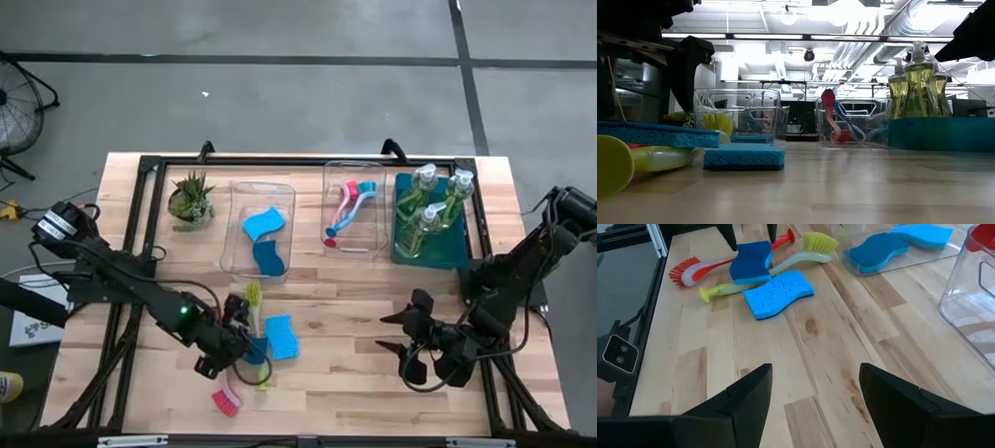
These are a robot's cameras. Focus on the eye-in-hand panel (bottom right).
Input: Sideways adjustment for the red brush at x=703, y=267? (in centimeters)
Output: Left: 19.5 cm.
Input: Teleop check — nudging the hand 50 cm forward, would it still be short of the red brush at x=703, y=267?
Output: Nope.
